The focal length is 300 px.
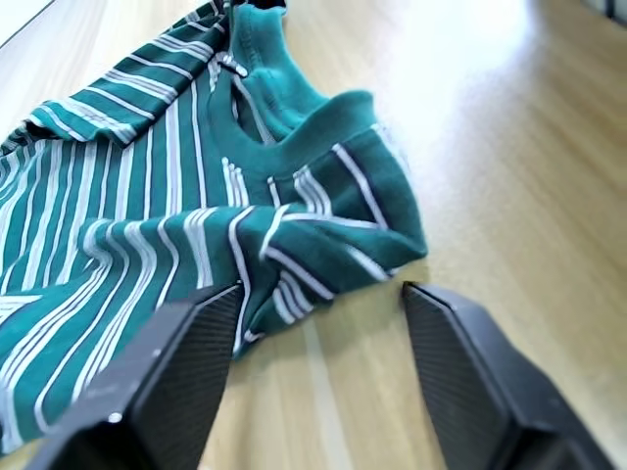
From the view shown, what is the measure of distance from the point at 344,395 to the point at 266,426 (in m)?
0.028

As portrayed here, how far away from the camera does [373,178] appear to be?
0.332 ft

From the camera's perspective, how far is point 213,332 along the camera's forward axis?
80 mm

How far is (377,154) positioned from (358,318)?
0.186 feet

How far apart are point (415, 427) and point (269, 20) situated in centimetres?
21.4

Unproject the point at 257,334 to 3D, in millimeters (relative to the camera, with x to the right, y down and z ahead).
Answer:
(-21, 28, 104)

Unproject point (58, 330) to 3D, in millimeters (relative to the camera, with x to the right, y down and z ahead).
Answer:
(-115, 34, 131)

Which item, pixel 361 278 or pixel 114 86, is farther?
pixel 114 86

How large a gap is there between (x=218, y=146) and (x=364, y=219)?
9.8 cm

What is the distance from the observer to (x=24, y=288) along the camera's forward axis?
0.170 m

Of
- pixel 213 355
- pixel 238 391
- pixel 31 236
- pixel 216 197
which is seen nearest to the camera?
pixel 213 355

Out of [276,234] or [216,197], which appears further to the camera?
[216,197]

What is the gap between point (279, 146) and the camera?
0.428 feet

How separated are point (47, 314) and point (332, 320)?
13.6cm

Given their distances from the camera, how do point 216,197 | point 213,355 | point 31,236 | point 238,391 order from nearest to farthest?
1. point 213,355
2. point 238,391
3. point 216,197
4. point 31,236

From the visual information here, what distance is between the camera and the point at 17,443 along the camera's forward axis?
0.115 metres

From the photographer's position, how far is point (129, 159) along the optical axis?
19.1cm

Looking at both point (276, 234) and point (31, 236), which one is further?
point (31, 236)

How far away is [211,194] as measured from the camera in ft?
0.475

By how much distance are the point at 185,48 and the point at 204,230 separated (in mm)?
184

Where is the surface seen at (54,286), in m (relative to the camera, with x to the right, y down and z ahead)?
(-0.137, 0.016, 0.154)

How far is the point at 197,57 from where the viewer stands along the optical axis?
0.680 feet

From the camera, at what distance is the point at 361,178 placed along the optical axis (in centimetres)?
10.2
